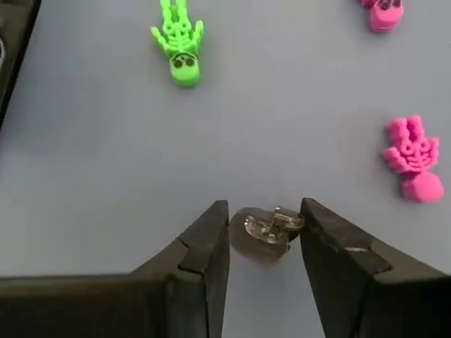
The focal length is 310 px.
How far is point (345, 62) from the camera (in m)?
0.132
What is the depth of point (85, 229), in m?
0.122
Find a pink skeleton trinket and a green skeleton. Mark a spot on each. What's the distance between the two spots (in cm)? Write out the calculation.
Pink skeleton trinket: pixel (411, 155), depth ≈ 12.0 cm
Green skeleton: pixel (181, 42), depth ≈ 12.0 cm
Offset in the image plane ≈ 10.0 cm
Depth offset = 12.0 - 12.0 = 0.0 cm
Total distance = sqrt(offset in the image plane^2 + depth offset^2) = sqrt(10.0^2 + 0.0^2) = 10.0 cm
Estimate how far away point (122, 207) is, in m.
0.124
